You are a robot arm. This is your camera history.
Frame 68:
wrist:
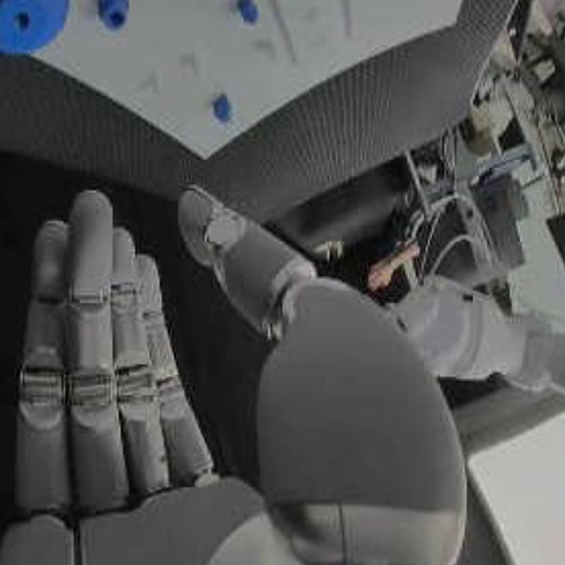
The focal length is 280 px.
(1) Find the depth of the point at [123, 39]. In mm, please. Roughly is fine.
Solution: 166 mm
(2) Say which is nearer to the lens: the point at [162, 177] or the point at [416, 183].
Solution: the point at [162, 177]
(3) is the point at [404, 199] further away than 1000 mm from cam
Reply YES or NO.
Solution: YES
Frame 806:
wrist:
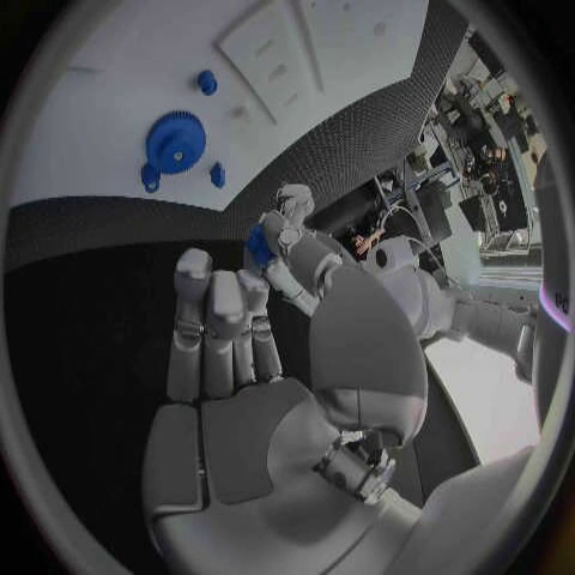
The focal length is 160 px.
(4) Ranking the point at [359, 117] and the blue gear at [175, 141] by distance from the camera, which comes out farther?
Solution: the point at [359, 117]
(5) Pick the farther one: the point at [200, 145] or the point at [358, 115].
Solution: the point at [358, 115]
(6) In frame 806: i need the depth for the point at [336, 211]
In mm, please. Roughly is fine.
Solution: 1477 mm
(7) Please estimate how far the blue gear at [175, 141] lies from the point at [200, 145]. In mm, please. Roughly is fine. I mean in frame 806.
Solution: 29 mm
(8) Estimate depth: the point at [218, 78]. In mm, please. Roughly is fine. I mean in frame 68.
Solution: 260 mm
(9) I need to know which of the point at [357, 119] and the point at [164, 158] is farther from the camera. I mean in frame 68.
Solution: the point at [357, 119]
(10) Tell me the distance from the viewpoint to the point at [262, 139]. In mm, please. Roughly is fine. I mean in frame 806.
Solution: 181 mm
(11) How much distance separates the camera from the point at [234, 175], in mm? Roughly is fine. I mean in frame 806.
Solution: 219 mm
